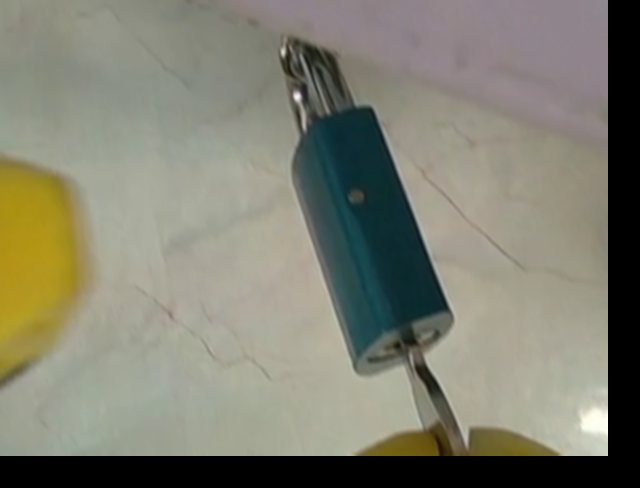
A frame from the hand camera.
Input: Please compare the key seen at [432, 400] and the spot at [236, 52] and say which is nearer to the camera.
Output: the key seen at [432, 400]
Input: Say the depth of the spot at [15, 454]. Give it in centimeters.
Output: ~36.9 cm
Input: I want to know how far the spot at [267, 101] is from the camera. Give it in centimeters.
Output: ~20.4 cm
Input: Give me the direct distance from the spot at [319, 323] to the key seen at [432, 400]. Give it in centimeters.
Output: ~10.6 cm
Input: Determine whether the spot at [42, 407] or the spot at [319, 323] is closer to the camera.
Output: the spot at [319, 323]
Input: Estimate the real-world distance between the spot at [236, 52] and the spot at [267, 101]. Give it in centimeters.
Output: ~1.9 cm
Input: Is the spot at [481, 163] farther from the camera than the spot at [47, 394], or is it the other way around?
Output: the spot at [47, 394]
